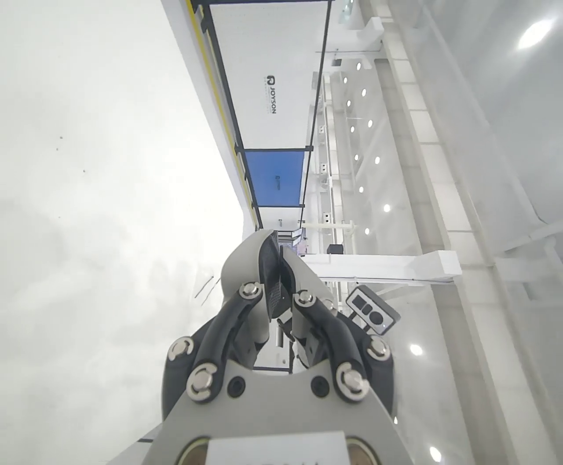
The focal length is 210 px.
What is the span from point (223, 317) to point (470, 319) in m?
3.083

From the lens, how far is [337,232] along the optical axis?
188.95 inches

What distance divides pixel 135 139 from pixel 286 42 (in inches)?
81.84

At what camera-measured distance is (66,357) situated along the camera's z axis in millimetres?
175

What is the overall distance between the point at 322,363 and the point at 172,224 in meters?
0.350

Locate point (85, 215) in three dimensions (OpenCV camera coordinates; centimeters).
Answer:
(-18.6, -2.7, 19.3)

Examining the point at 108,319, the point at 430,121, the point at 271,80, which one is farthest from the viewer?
the point at 430,121

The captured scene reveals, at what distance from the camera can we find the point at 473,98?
8.024ft

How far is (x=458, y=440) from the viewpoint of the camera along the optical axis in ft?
7.163

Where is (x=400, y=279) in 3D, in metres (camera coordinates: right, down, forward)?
(1.675, 0.488, 2.702)

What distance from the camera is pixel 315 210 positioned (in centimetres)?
478.2

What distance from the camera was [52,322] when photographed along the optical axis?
16.4cm

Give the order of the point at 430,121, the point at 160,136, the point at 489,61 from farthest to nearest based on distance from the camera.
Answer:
the point at 430,121
the point at 489,61
the point at 160,136

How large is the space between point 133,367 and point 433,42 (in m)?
5.086

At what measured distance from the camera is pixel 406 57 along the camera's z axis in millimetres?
3549

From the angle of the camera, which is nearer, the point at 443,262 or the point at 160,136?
the point at 160,136

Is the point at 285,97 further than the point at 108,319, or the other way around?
the point at 285,97

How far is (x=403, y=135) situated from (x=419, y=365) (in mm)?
3752

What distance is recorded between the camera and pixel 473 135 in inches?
97.42

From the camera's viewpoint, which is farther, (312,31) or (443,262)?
(443,262)

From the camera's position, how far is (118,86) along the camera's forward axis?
21.9 cm

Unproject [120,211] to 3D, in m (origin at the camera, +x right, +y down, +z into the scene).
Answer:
(-0.184, -0.037, 0.237)

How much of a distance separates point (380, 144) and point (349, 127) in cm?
143.7
